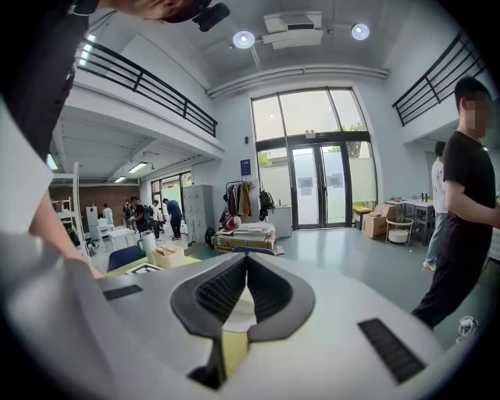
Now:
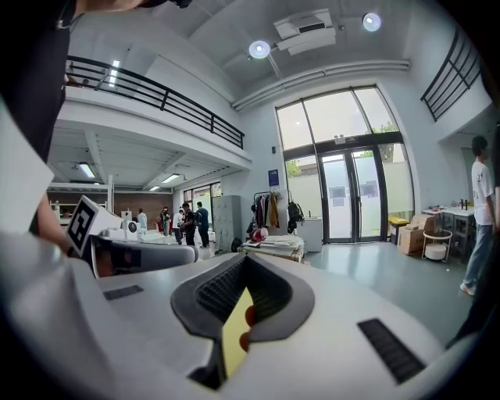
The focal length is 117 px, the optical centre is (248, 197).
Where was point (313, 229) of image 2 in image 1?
[283, 216]
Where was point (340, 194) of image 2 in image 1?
[308, 184]
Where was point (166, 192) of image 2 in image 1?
[132, 184]
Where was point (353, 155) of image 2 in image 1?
[322, 149]
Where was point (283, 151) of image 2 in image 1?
[255, 142]
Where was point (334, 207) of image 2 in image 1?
[302, 196]
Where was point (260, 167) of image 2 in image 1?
[232, 157]
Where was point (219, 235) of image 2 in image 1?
[192, 226]
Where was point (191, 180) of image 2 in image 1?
[160, 170]
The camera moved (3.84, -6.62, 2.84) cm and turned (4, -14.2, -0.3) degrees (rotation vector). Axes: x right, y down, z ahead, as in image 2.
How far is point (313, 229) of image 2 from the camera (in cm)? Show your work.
In image 1: (283, 216)
Lens distortion: too large to triangulate
Depth by eye ≈ 248.2 cm
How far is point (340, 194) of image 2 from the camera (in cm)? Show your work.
In image 1: (308, 184)
Lens distortion: too large to triangulate
Depth by eye ≈ 257.6 cm
